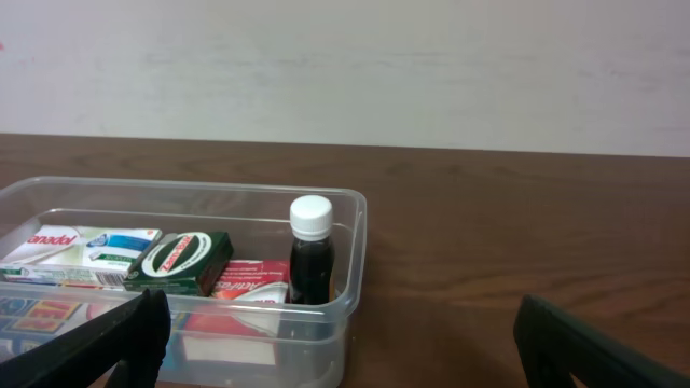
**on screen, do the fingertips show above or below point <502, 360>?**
The fingertips appear above point <502, 360> in the photo.

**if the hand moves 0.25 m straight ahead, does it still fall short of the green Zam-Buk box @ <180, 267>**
No.

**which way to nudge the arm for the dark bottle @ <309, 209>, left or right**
My answer: left.

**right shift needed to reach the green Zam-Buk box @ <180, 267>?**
No.

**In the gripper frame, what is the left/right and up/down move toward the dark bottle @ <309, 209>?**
To center the dark bottle @ <309, 209> on the tool axis, the gripper moves 2.2 cm to the left and 3.8 cm down.

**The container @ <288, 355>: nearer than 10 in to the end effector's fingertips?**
Yes.

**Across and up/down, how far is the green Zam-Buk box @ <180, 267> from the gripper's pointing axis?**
You'd move 12.6 cm to the left and 9.5 cm down.

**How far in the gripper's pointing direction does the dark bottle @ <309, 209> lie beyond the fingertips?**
The dark bottle @ <309, 209>: 14.0 cm.

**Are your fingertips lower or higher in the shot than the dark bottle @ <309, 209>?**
The fingertips are lower in the shot.

